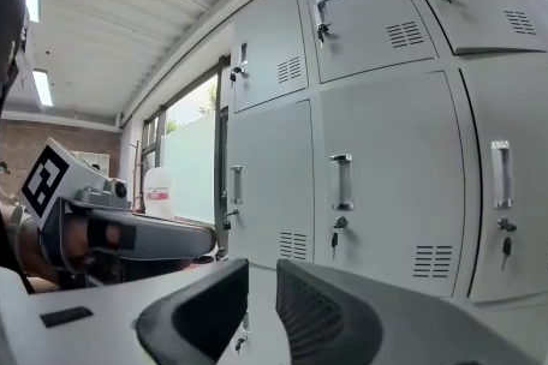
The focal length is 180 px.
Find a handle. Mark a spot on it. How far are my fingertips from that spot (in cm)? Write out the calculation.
Where the fingertips would meet: at (249, 257), depth ≈ 10.7 cm
Handle: at (341, 183), depth ≈ 34.0 cm
Ahead = object depth - fingertip depth = 34.0 - 10.7 = 23.3 cm
Right of the fingertips ≈ 16.6 cm
Down from the fingertips ≈ -3.2 cm
Straight-line distance = √(ahead² + right² + down²) = √(23.3² + 16.6² + (-3.2)²) = 28.8 cm
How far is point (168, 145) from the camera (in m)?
2.701
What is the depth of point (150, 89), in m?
2.620
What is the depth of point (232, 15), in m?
1.416
